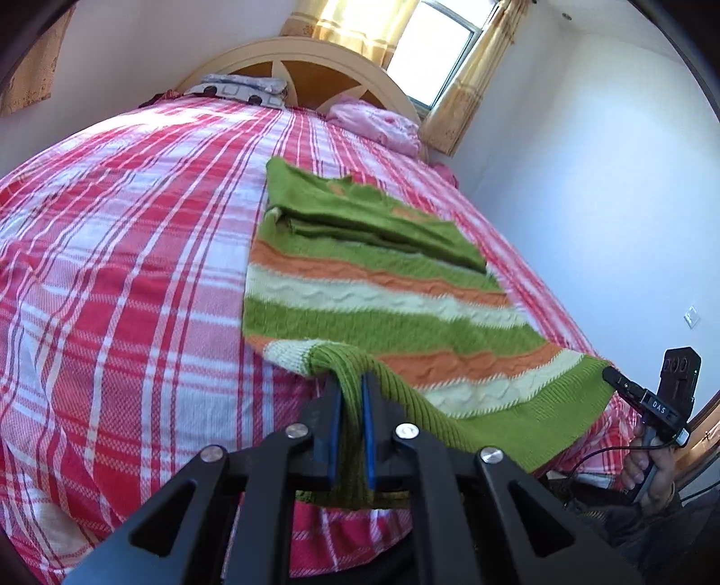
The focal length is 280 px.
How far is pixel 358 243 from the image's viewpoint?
1.139 feet

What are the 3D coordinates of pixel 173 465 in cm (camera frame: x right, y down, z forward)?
(-11.0, 9.7, 12.2)

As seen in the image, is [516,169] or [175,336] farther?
[516,169]

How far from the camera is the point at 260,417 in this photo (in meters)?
0.160

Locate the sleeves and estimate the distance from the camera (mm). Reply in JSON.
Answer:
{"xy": [360, 221], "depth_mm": 350}

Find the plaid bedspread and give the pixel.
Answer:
(113,270)

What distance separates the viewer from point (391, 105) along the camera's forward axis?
1.521 meters

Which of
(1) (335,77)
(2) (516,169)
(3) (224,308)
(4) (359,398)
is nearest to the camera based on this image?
(4) (359,398)

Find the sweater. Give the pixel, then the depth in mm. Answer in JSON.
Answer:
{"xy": [360, 288], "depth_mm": 271}

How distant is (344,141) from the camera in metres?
0.973

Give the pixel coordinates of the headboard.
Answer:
(306,59)

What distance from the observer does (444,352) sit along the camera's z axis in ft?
0.811

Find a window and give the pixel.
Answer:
[432,50]

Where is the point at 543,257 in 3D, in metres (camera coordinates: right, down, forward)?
(1.321, -0.341, 1.540)

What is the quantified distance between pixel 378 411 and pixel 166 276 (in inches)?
8.10

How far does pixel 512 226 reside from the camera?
182.7 centimetres

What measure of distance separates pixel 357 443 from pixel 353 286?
0.613 ft

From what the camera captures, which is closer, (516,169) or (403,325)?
(403,325)

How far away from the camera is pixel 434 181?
1090 mm

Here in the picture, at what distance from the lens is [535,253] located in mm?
1610

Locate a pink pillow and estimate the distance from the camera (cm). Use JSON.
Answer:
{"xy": [378, 122], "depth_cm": 130.7}

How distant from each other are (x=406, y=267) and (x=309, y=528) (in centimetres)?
30.0

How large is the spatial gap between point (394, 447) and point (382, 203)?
0.486 meters
